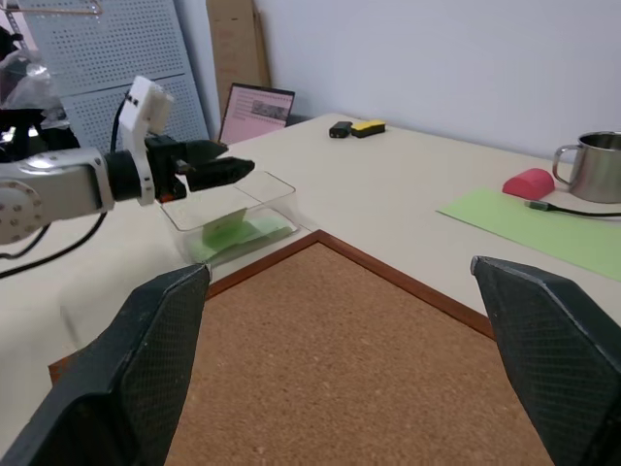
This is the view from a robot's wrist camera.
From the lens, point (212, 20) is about one hundred seventeen centimetres away.
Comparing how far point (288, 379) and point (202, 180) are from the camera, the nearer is point (288, 379).
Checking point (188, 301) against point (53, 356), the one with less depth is point (188, 301).
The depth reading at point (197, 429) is twenty-five centimetres.
